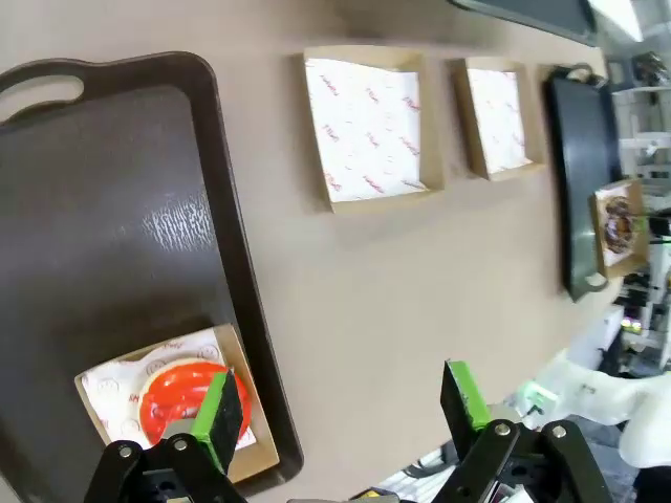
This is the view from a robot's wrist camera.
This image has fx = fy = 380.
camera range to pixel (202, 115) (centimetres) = 26.5
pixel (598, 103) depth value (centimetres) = 57.2
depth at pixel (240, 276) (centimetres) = 29.1
